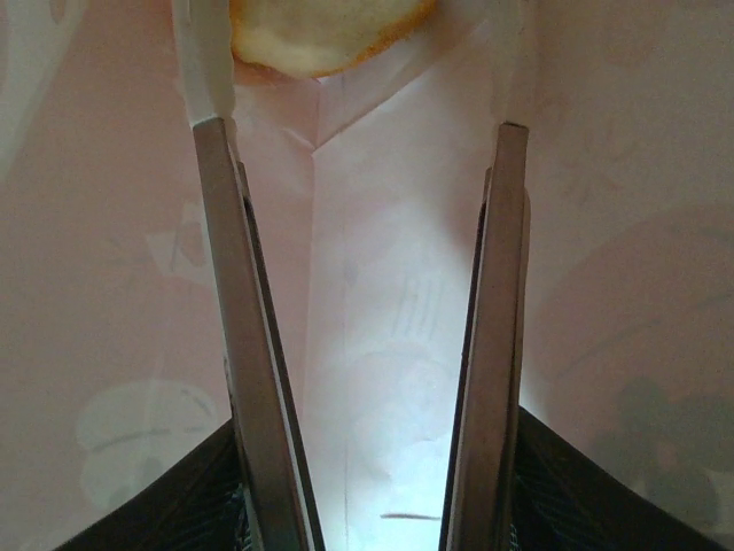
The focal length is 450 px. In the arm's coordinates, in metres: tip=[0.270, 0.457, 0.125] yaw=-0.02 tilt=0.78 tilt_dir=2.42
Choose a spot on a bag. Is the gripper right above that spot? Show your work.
Bag: at (380, 287)
Spot straight below the gripper: (377, 429)
Gap right in the picture ≈ -0.081 m
Gap up in the picture ≈ 0.028 m
Picture right, in the arm's axes = (cos(yaw), sin(yaw)) = (cos(-0.02), sin(-0.02)) = (1.000, -0.020)
Picture up, in the arm's axes = (-sin(yaw), cos(yaw)) = (0.020, 1.000)
Move = gap right × picture right + gap up × picture up = -0.081 × (1.000, -0.020) + 0.028 × (0.020, 1.000) = (-0.080, 0.030) m
New position = tip + move = (0.270, 0.457) + (-0.080, 0.030) = (0.190, 0.487) m
Length of the move = √((-0.080)² + 0.030²) = 0.085 m
Lined up (within 0.02 m)? 0.085 ≥ 0.02, so no
